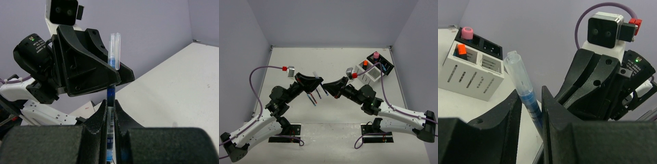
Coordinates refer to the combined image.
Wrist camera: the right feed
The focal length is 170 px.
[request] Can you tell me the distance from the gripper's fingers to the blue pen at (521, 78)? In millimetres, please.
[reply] About 45 mm
